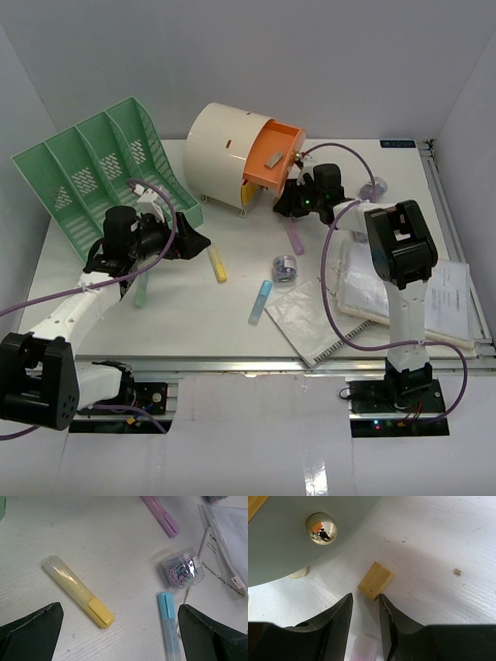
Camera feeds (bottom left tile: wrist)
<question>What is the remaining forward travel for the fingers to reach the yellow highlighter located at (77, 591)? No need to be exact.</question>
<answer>9 centimeters</answer>
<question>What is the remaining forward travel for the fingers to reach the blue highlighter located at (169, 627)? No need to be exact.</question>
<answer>8 centimeters</answer>
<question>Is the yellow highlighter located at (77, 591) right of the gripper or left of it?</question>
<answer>Left</answer>
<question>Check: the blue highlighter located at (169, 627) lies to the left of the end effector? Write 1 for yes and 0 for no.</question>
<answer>0</answer>
